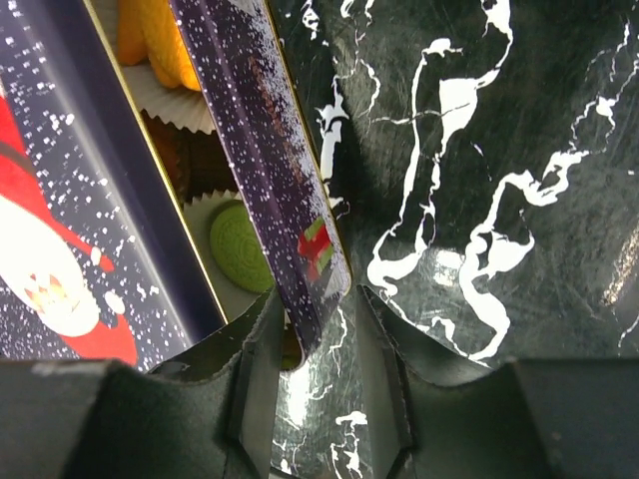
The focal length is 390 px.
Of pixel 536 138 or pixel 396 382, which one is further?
pixel 536 138

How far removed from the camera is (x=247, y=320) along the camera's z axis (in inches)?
4.15

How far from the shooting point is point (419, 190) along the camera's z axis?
0.515 feet

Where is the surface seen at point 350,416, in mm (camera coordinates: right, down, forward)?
(16, 100, 226)

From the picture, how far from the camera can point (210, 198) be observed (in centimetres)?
18.2

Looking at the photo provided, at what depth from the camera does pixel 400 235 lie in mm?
168

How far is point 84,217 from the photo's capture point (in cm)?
12.1

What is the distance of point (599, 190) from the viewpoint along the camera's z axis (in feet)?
0.442

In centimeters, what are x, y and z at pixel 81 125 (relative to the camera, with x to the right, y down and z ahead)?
(-6.6, -3.3, 10.6)

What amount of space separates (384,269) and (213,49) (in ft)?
0.366

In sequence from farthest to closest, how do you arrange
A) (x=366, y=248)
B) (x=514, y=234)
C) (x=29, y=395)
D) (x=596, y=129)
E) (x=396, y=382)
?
1. (x=366, y=248)
2. (x=514, y=234)
3. (x=596, y=129)
4. (x=396, y=382)
5. (x=29, y=395)

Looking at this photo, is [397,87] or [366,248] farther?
[366,248]

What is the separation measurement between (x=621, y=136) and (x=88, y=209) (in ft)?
0.562

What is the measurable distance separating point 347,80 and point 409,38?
26mm

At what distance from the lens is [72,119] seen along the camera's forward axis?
0.106 m

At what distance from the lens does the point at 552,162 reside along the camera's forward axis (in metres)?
0.136

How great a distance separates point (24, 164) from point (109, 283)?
0.046 metres
